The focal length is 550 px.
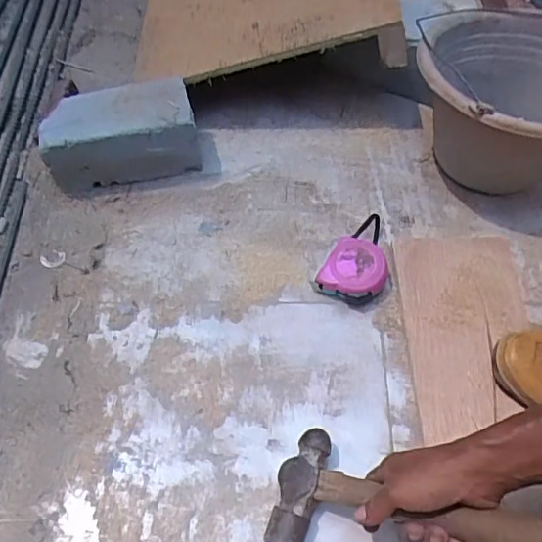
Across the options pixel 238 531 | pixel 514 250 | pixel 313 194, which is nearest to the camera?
pixel 238 531

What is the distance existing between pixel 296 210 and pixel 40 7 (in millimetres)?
746

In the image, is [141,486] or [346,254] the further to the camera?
[346,254]

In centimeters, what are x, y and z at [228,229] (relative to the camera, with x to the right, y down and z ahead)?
(-6.0, -5.9, 77.3)

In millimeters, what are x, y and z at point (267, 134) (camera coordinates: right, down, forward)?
(-5, -218, 872)

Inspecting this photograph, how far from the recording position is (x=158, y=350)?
673 mm

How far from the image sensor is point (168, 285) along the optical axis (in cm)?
72.7

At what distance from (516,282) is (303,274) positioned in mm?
271

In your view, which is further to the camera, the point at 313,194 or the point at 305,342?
the point at 313,194

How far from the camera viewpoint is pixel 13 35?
3.442 feet

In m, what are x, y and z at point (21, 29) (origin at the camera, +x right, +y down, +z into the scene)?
(-0.486, -0.469, 1.061)

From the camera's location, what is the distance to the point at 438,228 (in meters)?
0.754

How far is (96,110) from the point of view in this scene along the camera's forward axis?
764mm

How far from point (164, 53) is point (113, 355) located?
511 mm

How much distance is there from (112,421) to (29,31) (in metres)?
0.810

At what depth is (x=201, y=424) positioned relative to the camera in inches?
24.44

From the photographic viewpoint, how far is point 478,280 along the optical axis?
0.694m

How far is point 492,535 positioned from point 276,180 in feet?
1.777

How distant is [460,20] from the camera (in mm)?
749

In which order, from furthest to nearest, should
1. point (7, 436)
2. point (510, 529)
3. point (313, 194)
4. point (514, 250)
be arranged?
point (313, 194)
point (514, 250)
point (7, 436)
point (510, 529)

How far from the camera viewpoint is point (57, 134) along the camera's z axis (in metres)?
0.741

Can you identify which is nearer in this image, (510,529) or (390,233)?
(510,529)

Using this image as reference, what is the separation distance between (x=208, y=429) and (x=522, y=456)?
1.088ft
